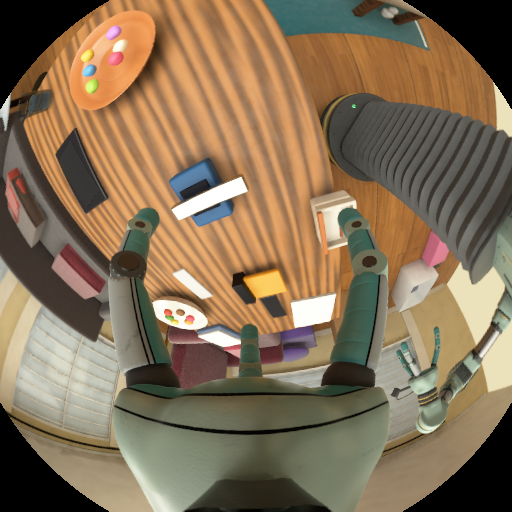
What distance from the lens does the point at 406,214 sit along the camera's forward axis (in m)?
1.267

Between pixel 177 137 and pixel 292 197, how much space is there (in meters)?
0.309

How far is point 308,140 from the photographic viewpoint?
0.318 meters

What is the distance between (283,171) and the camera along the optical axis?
1.219 ft

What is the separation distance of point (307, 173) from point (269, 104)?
18.1 centimetres

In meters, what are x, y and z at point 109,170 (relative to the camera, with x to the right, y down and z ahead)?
(-0.398, -0.232, 0.326)

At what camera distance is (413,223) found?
1330 mm

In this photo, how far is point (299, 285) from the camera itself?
2.172 ft

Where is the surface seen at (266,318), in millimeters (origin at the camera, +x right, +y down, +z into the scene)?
(52, 311, 846)

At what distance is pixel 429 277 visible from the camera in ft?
4.835

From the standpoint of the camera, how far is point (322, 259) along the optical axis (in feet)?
1.861

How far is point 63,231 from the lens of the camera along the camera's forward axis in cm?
78.6

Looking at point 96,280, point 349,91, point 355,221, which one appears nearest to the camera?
point 355,221

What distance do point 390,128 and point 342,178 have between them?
705 millimetres

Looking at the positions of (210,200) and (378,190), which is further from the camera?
(378,190)

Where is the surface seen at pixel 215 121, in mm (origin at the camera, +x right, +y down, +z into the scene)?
(-84, -279, 288)

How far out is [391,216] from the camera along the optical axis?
4.258 feet

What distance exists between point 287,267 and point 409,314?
3334mm

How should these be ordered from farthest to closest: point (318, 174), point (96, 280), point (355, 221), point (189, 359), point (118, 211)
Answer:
point (189, 359) → point (96, 280) → point (118, 211) → point (318, 174) → point (355, 221)

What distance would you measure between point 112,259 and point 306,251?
531 mm

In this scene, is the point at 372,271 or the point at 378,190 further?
the point at 378,190

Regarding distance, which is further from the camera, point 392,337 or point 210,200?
point 392,337

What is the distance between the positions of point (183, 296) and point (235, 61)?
0.807m
